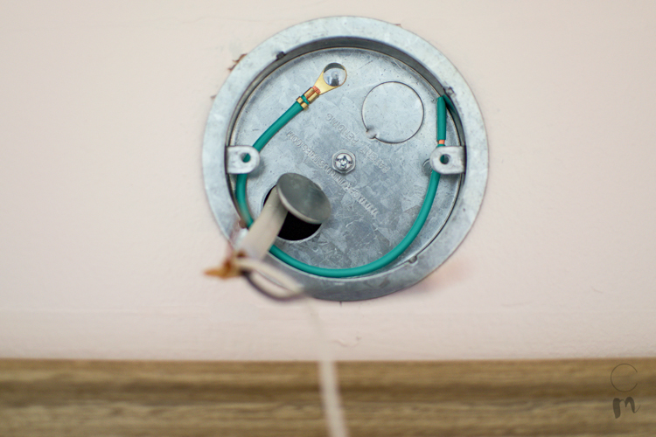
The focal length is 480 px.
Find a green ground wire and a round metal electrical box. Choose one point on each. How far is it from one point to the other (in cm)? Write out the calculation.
Green ground wire: at (359, 268), depth ≈ 16.5 cm
Round metal electrical box: at (352, 150), depth ≈ 17.4 cm
Gap across the image ≈ 4.2 cm
Depth gap = 17.4 − 16.5 = 0.9 cm
Total distance = √(gap across the image² + depth gap²) = √(4.2² + 0.9²) = 4.3 cm
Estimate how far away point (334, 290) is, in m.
0.165
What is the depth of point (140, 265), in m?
0.168
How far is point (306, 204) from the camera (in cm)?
15.7
